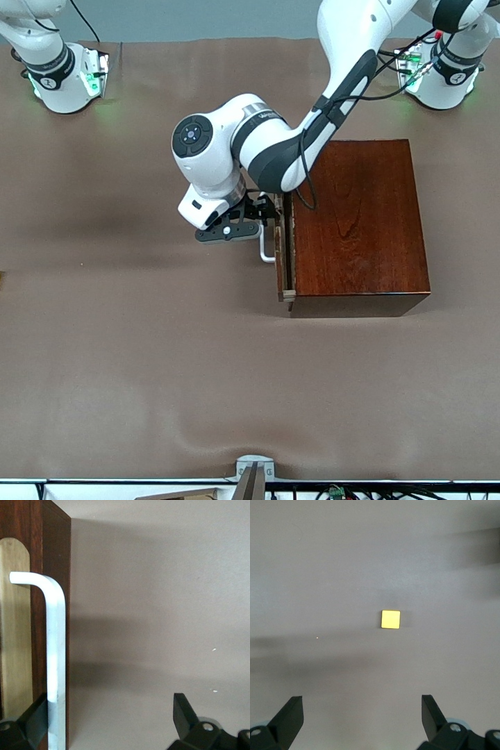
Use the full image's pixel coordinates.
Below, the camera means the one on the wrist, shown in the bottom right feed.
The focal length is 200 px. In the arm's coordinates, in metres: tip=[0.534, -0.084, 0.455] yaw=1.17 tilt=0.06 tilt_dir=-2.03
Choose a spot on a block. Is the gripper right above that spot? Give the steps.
Block: at (390, 619)
Where the gripper would land: (379, 628)
Error right in the picture ≈ 0.033 m
Error up in the picture ≈ 0.032 m
Picture right, in the arm's axes = (cos(yaw), sin(yaw)) = (cos(1.17), sin(1.17)) = (0.390, 0.921)
Picture up, in the arm's axes = (-sin(yaw), cos(yaw)) = (-0.921, 0.390)
Move = error right * picture right + error up * picture up = 0.033 * (0.390, 0.921) + 0.032 * (-0.921, 0.390) = (-0.017, 0.043) m
Target = tip + move = (0.534, -0.084) + (-0.017, 0.043) = (0.517, -0.041) m
Length of the move = sqrt((-0.017)^2 + 0.043^2) = 0.046 m
Lined up (within 0.02 m)? 0.046 >= 0.02, so no
